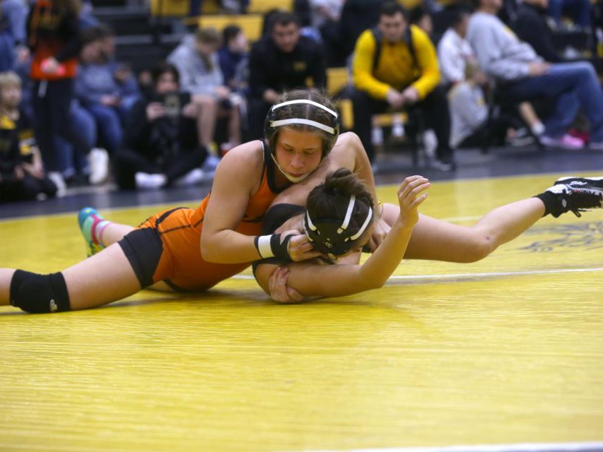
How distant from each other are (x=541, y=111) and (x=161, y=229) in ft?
51.6

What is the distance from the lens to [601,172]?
12.6 m

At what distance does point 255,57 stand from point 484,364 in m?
12.6

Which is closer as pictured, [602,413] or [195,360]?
[602,413]

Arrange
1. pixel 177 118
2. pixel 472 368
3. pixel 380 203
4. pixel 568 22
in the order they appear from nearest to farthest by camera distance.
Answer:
pixel 472 368 → pixel 380 203 → pixel 177 118 → pixel 568 22

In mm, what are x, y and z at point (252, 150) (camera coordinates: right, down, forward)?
(-170, -264, 6237)

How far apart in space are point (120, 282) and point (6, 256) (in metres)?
2.68

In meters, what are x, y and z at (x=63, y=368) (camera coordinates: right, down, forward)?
(-0.65, 0.39, 4.87)

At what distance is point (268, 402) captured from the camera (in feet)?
13.1

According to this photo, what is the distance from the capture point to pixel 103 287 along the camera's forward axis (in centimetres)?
657

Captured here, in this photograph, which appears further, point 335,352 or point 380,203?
point 380,203

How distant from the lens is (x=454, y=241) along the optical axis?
657 centimetres

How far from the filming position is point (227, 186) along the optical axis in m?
6.15

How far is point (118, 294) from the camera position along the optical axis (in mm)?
6659

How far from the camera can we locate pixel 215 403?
4.05 metres

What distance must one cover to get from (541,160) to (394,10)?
6.47 feet

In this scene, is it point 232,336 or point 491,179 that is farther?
point 491,179

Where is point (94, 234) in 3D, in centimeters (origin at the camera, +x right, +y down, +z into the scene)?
(-94, 4, 809)

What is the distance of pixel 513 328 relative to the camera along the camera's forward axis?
4.95 m

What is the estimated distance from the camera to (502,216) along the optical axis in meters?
6.80

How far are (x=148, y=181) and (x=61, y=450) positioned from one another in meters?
13.9

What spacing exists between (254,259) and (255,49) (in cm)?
1073

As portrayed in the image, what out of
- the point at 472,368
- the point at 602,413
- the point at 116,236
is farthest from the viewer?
the point at 116,236
